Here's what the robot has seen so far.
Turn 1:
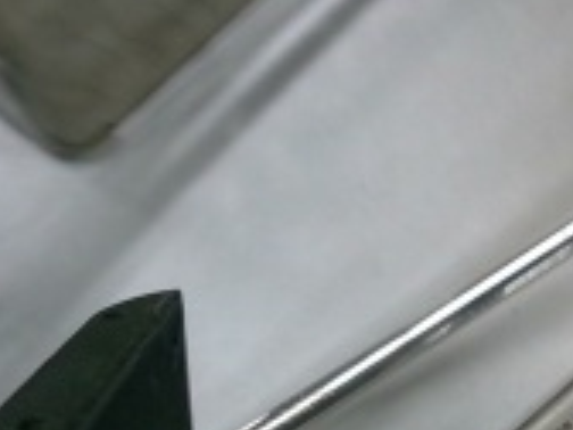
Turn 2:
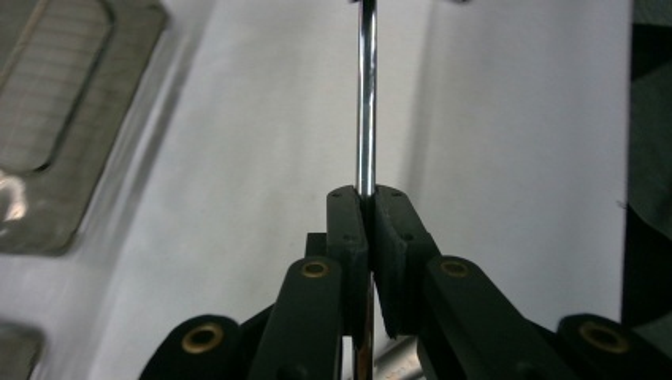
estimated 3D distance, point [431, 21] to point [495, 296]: 0.170 metres
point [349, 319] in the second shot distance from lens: 0.080 metres
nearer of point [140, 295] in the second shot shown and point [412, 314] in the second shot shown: point [412, 314] in the second shot shown
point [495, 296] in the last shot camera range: 0.062 metres
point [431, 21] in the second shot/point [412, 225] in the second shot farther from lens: point [431, 21] in the second shot
